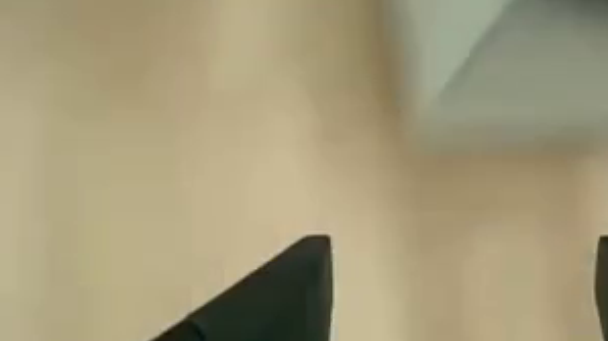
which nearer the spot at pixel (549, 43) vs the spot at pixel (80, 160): the spot at pixel (549, 43)
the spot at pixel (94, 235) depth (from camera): 37.4 cm
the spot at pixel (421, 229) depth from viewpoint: 40.2 cm
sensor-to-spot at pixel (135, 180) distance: 38.5 cm
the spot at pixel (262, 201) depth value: 39.2 cm
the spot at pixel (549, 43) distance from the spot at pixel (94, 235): 25.6 cm
